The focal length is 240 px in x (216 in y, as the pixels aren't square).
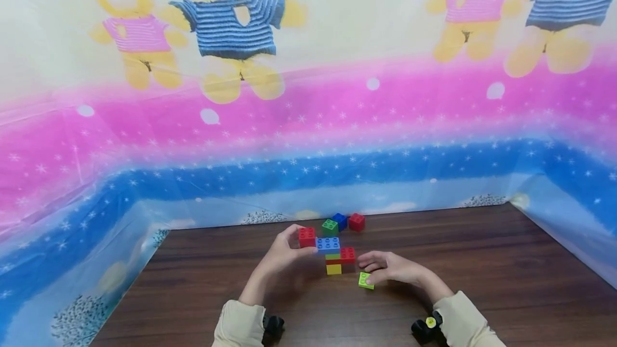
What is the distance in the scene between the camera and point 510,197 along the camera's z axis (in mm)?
686

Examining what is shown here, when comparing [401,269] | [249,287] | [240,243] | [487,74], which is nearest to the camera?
[249,287]

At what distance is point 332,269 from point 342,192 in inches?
8.75

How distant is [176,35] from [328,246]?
0.529 m

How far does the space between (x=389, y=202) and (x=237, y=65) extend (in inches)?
21.07

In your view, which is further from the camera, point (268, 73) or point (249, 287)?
point (268, 73)

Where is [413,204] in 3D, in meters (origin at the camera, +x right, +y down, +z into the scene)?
(0.288, 0.094, 0.690)

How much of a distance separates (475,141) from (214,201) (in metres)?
0.688

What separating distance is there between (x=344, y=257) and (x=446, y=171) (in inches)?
14.61

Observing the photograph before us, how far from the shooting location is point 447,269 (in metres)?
0.532

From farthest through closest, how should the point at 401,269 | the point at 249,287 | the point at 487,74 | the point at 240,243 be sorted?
the point at 240,243, the point at 487,74, the point at 401,269, the point at 249,287

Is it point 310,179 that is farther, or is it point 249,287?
point 310,179

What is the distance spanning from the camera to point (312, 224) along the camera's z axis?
0.699 meters

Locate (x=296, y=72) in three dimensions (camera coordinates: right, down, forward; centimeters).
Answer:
(-3.4, -23.5, 49.6)

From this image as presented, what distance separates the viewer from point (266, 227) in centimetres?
69.9

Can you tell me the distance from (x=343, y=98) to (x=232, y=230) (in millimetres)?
493

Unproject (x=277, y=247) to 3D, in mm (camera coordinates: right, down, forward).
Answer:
(-66, 151, 449)

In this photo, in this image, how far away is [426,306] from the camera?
47.2 cm

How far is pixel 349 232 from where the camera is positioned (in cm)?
65.5

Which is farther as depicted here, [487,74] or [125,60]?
[487,74]

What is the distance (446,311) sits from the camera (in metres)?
0.381

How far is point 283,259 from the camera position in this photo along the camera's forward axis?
0.433 m

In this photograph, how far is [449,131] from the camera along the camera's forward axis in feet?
1.901
